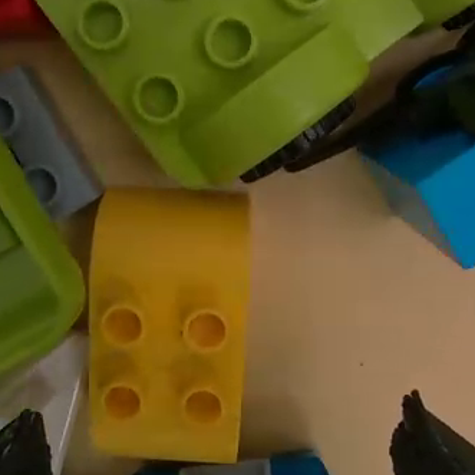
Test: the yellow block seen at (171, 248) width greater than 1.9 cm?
yep
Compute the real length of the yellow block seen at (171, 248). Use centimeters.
Somewhere around 5.7 cm.
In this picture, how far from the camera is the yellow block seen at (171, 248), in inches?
Looks like 4.4 in.
